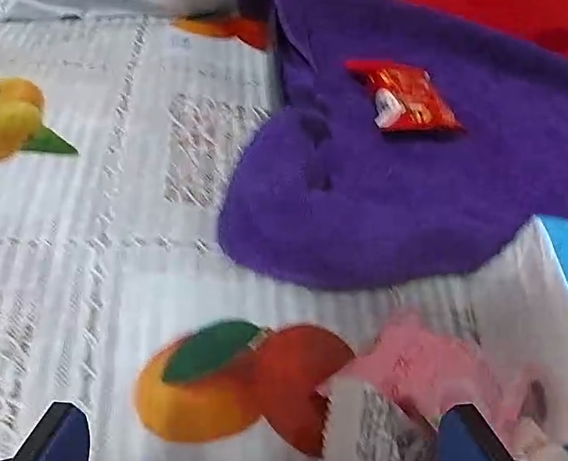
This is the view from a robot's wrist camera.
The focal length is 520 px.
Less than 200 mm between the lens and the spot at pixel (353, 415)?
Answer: yes
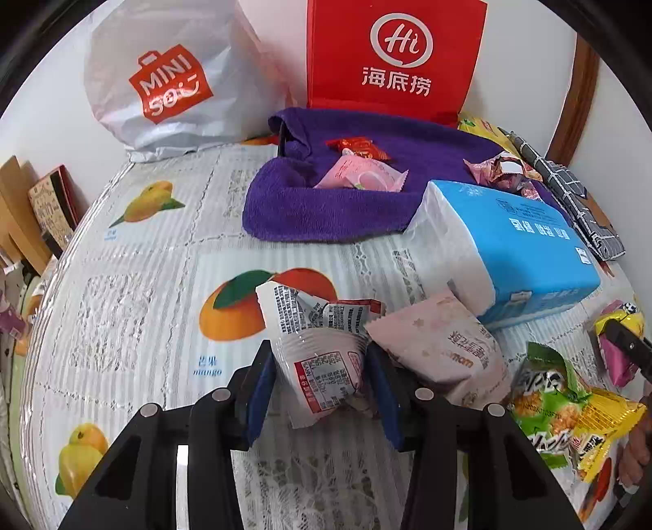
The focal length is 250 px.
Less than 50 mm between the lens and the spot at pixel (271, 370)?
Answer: no
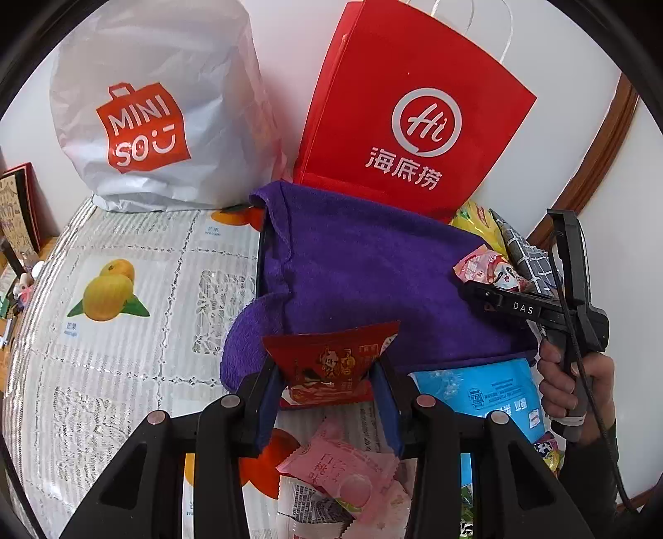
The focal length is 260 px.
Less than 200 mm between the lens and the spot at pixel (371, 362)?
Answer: yes
